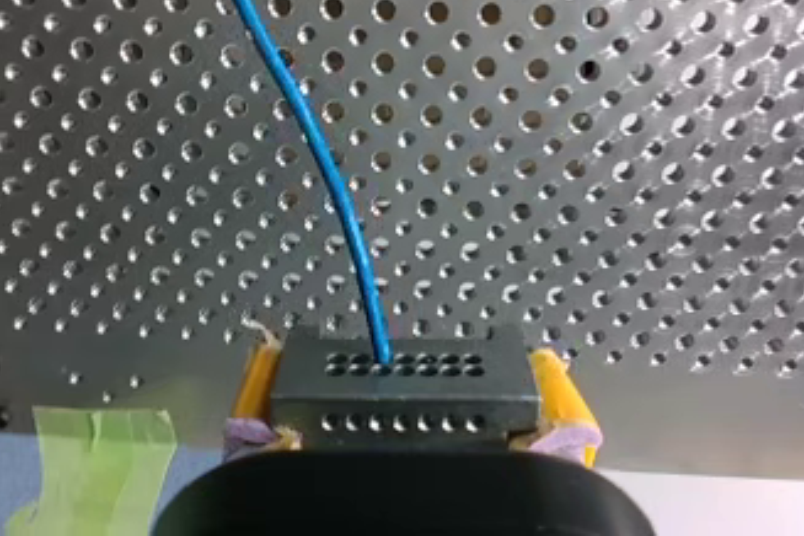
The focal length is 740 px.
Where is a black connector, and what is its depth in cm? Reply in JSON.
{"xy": [365, 414], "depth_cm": 10.9}
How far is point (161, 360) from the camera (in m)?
0.357
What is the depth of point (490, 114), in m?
0.297
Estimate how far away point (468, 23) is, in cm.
28.2
